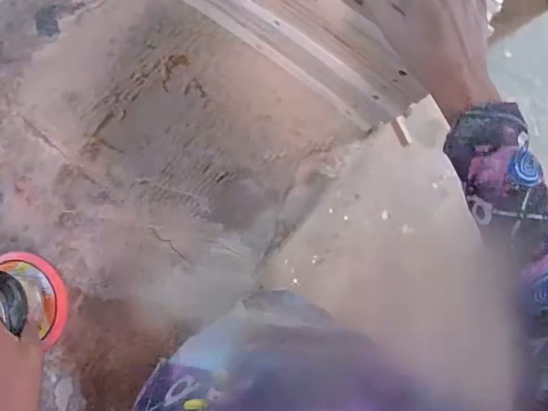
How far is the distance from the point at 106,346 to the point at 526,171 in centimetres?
43.3

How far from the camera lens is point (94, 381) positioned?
0.45 m

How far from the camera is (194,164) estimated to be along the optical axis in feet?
1.67

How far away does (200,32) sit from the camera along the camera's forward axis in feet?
1.77

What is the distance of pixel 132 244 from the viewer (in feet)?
1.60

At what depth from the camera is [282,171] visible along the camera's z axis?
20.36 inches

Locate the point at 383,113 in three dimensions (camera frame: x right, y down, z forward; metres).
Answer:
(0.123, -0.104, 0.503)

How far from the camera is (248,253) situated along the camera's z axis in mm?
497

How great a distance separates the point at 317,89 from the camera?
53.1 cm

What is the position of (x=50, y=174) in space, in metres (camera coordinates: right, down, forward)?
(-0.256, -0.038, 0.488)

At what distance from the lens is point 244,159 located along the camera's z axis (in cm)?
51.3

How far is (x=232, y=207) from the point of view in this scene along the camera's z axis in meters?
0.50

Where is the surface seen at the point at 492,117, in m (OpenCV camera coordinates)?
(0.158, -0.065, 0.304)
